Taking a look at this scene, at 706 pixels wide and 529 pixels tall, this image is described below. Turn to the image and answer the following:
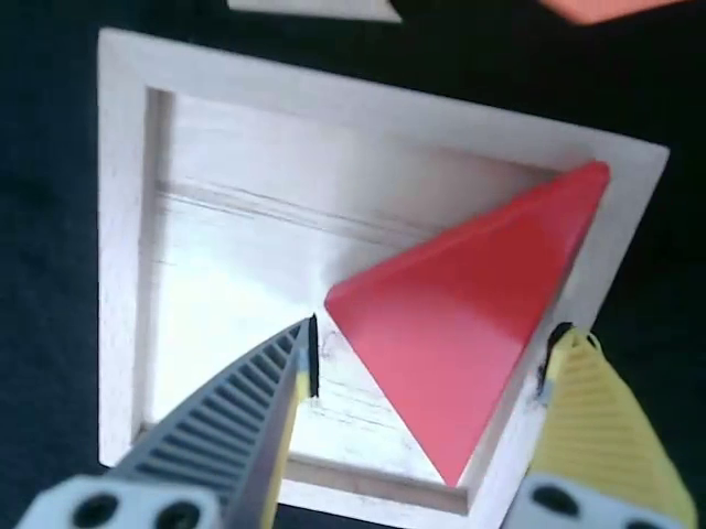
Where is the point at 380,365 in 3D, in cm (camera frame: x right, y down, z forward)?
(0.9, 2.6, 12.2)

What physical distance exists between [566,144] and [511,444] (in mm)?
78

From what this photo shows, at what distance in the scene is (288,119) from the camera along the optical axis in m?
0.108

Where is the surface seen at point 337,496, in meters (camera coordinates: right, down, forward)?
(-0.001, 0.068, 0.144)

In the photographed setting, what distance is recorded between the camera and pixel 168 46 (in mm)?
98

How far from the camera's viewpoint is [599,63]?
0.101 meters

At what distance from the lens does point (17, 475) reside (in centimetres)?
16.2

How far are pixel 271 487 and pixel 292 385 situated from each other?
21 millimetres

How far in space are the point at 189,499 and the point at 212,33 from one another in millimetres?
88

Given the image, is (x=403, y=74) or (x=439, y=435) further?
(x=439, y=435)

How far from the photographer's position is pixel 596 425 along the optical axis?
3.51 inches

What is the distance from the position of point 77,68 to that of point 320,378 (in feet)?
0.302

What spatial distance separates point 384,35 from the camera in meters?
0.103

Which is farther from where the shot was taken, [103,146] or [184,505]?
[103,146]

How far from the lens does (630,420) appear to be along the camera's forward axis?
0.291 feet

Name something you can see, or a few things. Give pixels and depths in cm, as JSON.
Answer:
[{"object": "square wooden tray", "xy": [121, 220], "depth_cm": 11.6}, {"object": "red triangle", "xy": [463, 309], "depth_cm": 11.4}]

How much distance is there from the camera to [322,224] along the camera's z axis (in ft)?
0.384
